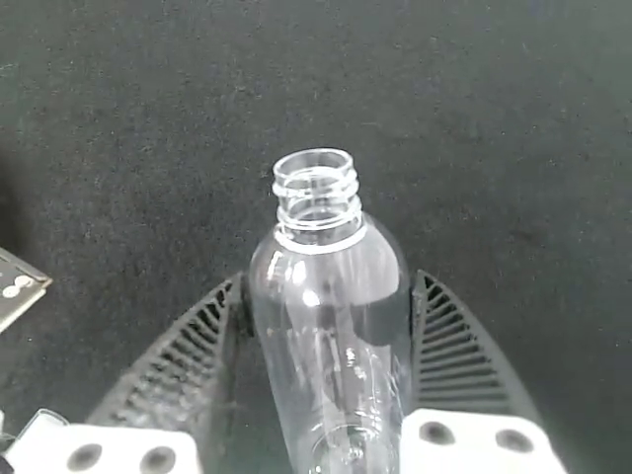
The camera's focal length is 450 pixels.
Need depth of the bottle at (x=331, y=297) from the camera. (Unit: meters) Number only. 0.111
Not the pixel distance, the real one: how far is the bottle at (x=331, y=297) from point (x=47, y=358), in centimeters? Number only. 20.3
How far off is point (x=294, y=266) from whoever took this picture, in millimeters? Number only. 112
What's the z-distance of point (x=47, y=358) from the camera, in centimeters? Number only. 24.2
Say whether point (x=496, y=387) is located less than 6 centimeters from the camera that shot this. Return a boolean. false
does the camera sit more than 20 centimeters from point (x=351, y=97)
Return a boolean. true
